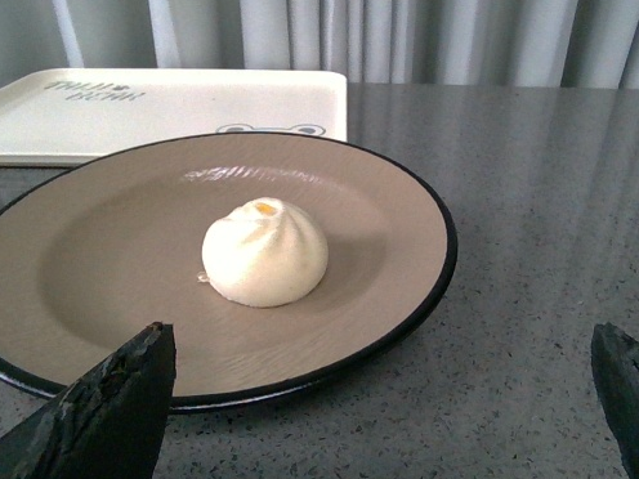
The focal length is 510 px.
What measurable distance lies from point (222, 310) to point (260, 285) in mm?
32

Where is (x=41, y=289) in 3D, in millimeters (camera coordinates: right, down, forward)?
(-125, 22, 234)

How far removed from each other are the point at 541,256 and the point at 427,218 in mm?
101

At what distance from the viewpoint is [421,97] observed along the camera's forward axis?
24.07 inches

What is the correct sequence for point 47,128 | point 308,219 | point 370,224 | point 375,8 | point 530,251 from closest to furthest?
point 308,219, point 370,224, point 530,251, point 47,128, point 375,8

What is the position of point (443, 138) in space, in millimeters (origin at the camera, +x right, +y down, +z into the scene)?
(120, -97, 488)

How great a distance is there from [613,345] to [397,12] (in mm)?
596

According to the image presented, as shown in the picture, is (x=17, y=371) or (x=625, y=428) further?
(x=17, y=371)

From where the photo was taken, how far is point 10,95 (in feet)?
1.913

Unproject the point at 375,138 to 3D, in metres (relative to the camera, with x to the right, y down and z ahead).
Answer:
(0.054, -0.097, 0.489)

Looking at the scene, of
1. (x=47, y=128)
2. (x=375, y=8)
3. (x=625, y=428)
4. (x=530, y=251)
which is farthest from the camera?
(x=375, y=8)

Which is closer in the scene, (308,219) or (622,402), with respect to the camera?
(622,402)

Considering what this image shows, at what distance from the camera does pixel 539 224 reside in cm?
34.6

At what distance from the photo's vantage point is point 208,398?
166 mm

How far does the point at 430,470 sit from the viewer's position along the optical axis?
0.623 feet

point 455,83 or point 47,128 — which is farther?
point 455,83

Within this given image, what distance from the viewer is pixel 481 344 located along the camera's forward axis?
9.68 inches

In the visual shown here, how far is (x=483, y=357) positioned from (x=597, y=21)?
56.2 centimetres

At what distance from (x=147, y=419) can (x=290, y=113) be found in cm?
48.3

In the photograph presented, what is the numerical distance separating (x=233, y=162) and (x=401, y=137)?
0.210 m

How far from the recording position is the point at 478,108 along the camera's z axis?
0.573m

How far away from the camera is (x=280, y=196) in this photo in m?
0.324

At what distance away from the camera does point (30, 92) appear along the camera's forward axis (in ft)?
2.008
